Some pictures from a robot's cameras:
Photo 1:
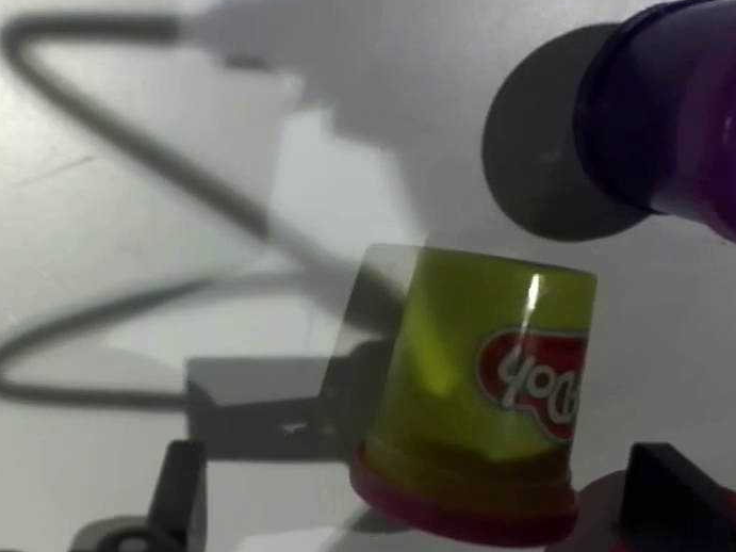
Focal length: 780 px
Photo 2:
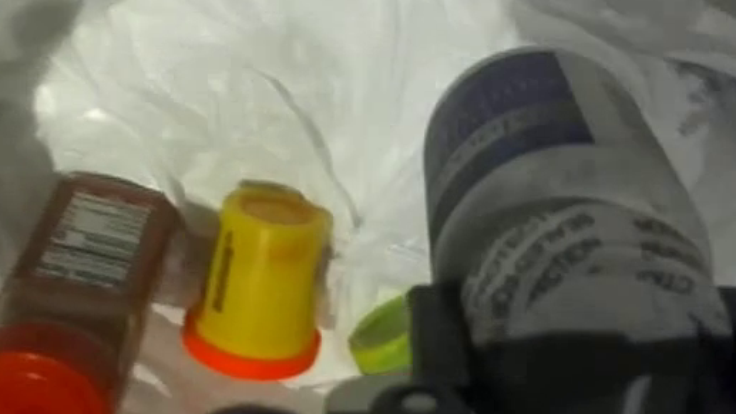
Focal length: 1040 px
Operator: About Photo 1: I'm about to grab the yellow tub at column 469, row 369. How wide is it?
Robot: 4.0 centimeters
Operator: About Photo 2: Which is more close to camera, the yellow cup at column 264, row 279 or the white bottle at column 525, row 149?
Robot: the white bottle
